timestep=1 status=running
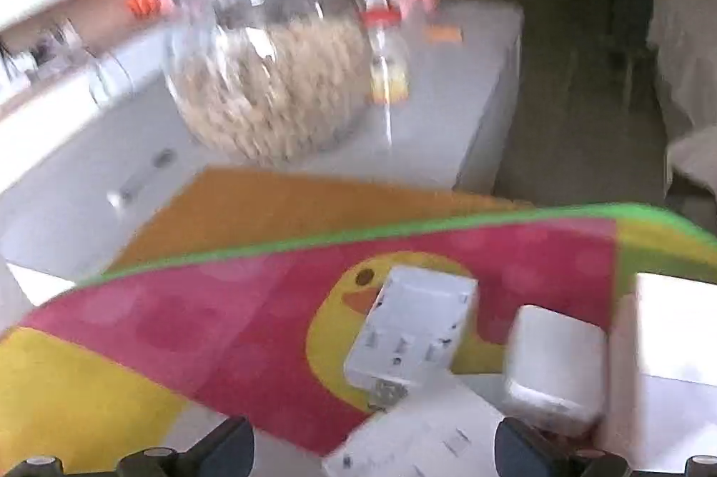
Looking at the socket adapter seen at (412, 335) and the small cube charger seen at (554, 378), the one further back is the socket adapter.
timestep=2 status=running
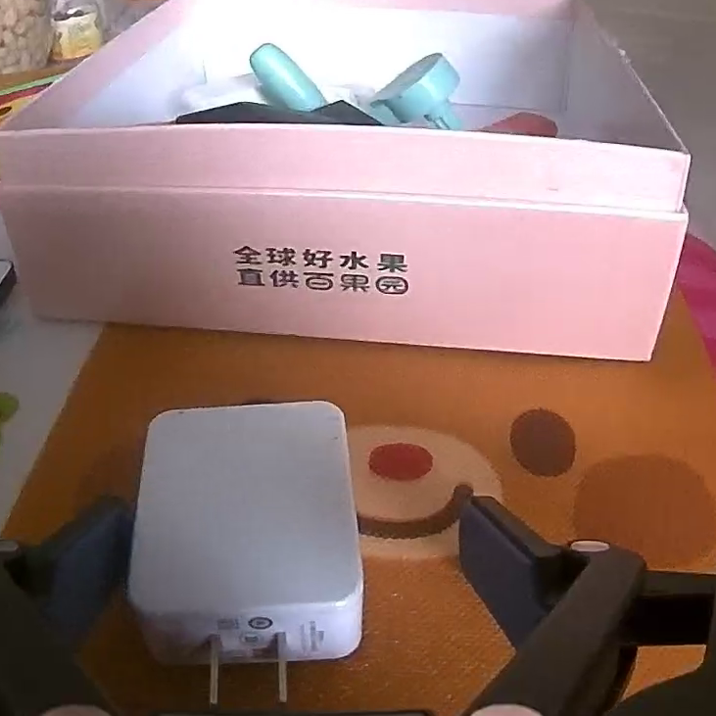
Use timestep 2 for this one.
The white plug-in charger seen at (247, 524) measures 0.041 m across.
